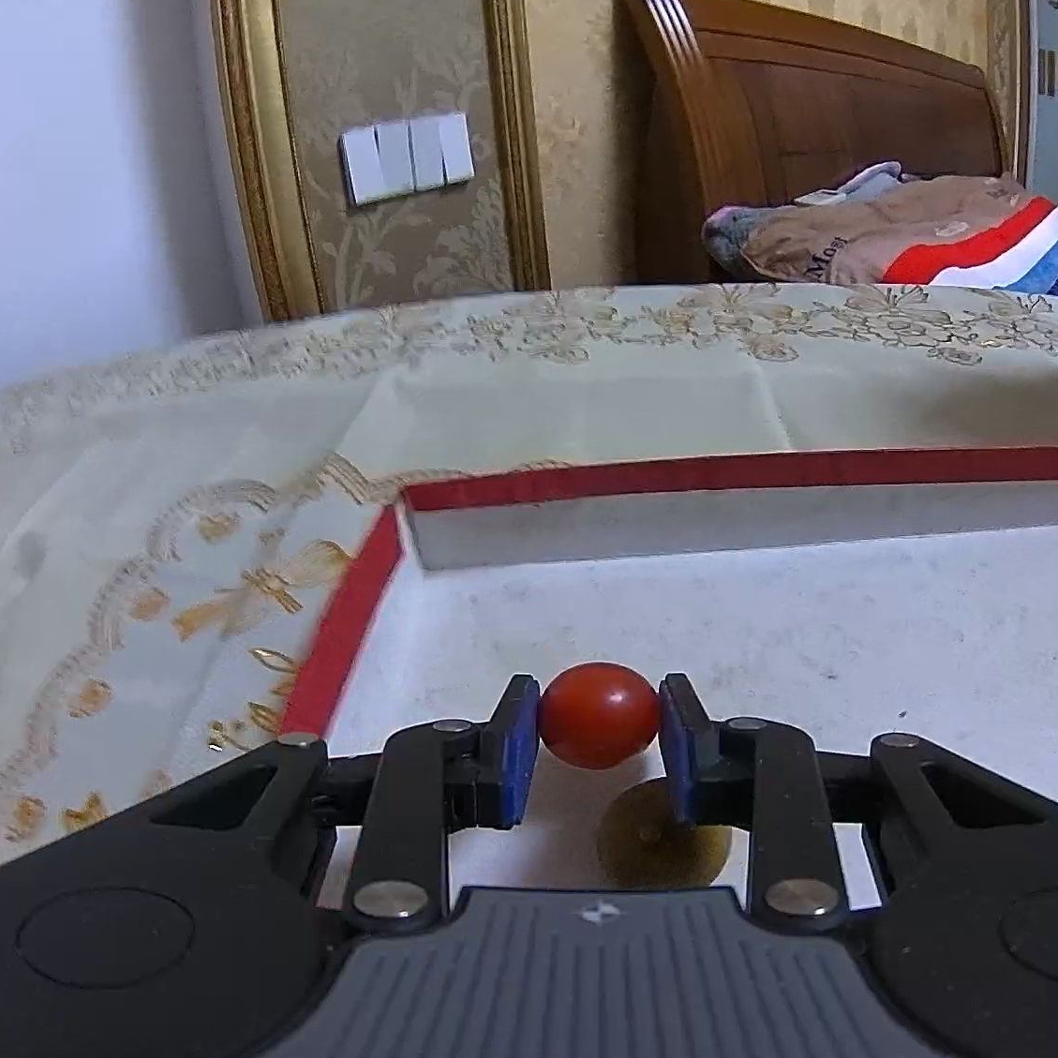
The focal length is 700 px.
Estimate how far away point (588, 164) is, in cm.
99.6
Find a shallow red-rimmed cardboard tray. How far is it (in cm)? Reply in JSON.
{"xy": [976, 601], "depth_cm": 21.0}
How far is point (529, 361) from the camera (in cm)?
39.6
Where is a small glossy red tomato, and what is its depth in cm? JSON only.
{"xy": [596, 719], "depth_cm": 13.8}
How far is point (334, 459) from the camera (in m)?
0.308
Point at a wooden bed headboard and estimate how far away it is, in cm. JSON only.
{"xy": [768, 101], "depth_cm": 108.3}
